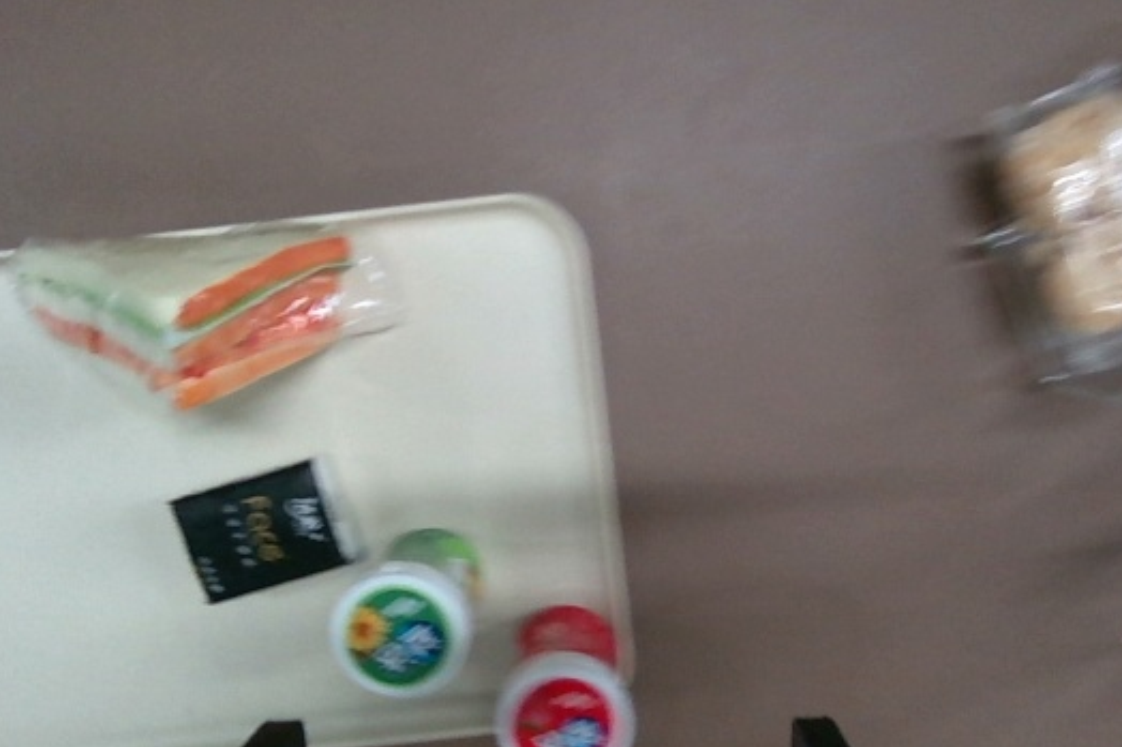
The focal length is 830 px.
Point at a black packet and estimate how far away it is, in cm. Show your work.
Pixel: (264, 529)
Edges: (189, 553), (333, 509)
Span in pixels = √((333 - 189)² + (553 - 509)²) = 151 px
Physical span ≈ 6.8 cm
Depth = focal length × physical span / span in pixels = 830 × 6.8 / 151 = 37.4 cm
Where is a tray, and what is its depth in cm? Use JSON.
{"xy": [73, 656], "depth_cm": 42.3}
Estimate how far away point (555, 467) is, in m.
0.41
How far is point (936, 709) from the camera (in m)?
0.44
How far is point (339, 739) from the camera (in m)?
0.43
